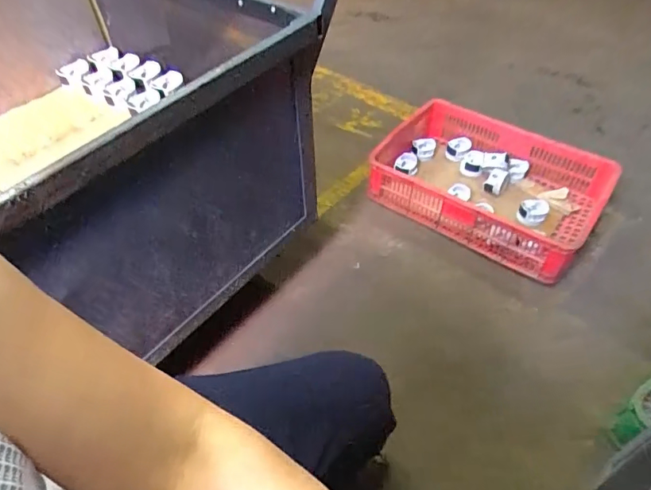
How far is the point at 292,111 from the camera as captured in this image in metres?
0.895

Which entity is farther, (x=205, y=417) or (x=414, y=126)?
(x=414, y=126)

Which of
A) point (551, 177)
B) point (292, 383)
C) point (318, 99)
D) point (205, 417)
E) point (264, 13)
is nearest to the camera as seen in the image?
point (205, 417)

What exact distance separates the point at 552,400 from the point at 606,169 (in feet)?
2.321

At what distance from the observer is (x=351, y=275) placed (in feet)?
4.224

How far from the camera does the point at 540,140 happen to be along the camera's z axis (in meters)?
1.530

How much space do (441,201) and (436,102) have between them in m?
0.392

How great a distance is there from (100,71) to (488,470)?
4.145ft

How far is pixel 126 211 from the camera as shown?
652mm

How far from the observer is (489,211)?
1.288 metres

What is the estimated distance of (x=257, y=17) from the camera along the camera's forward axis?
0.879 meters

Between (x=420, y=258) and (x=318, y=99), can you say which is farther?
(x=318, y=99)

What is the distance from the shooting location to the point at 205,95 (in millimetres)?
697

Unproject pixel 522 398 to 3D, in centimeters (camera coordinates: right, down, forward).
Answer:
(45.5, 35.5, 112.6)

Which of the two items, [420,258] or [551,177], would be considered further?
[551,177]

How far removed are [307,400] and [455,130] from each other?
124.0 cm

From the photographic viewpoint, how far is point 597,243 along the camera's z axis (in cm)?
136.4

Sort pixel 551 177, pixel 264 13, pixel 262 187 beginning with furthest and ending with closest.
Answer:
pixel 551 177, pixel 262 187, pixel 264 13

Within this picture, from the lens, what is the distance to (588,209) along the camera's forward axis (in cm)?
143.5

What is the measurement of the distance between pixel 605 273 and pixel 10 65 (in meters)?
1.554

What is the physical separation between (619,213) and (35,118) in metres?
1.611

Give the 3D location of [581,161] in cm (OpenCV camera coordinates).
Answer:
(75.6, -24.6, 143.6)

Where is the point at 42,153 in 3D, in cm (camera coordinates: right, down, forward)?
(-61.2, -19.7, 102.7)
